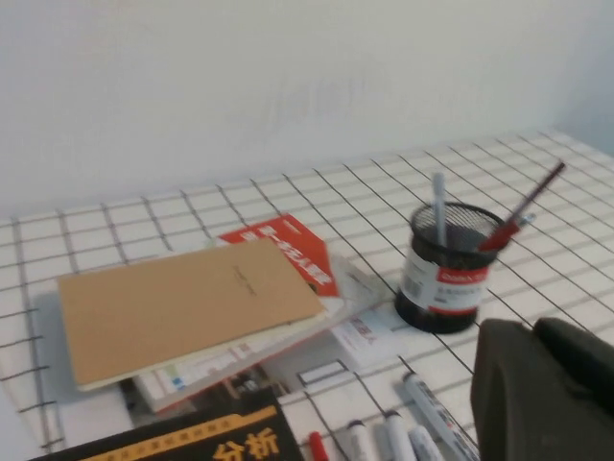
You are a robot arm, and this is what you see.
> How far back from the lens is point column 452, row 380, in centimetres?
49.5 centimetres
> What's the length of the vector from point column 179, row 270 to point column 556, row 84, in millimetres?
670 millimetres
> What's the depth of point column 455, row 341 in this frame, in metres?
0.535 metres
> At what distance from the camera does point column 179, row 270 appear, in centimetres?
55.0 centimetres
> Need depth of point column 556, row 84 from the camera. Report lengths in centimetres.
89.9 centimetres
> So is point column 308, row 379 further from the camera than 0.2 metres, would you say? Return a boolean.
True
